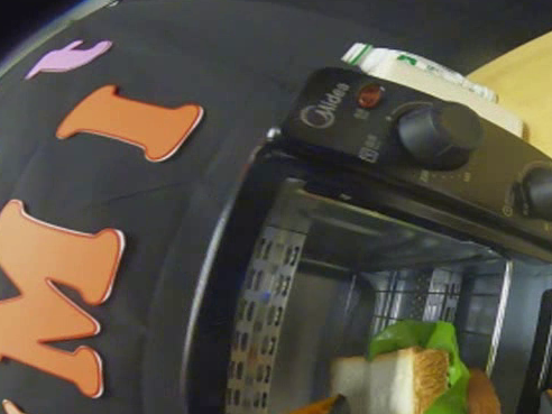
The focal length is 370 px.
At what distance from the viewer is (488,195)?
0.489ft

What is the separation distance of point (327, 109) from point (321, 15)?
2.226 ft

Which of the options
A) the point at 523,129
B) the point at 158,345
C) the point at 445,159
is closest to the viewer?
the point at 445,159

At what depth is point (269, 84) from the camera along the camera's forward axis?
64.2cm

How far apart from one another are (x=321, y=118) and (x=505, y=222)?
102 millimetres

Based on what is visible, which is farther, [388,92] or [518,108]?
[518,108]

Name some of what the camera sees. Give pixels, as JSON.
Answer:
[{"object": "toaster oven", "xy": [388, 307]}]

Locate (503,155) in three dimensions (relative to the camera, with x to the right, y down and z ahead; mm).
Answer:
(109, -34, 158)

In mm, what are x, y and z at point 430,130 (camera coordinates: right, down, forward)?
(60, -38, 141)

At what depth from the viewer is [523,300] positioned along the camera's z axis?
158mm

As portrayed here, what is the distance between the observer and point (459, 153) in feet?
0.463

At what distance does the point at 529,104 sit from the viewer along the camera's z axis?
28.7 centimetres

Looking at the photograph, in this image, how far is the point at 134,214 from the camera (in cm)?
59.8

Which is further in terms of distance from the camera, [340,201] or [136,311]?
[136,311]

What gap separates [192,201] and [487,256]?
0.492 meters

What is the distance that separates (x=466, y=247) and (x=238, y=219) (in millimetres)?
120

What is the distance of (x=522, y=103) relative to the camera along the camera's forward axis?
0.299 m

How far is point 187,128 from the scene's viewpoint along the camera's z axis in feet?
2.017
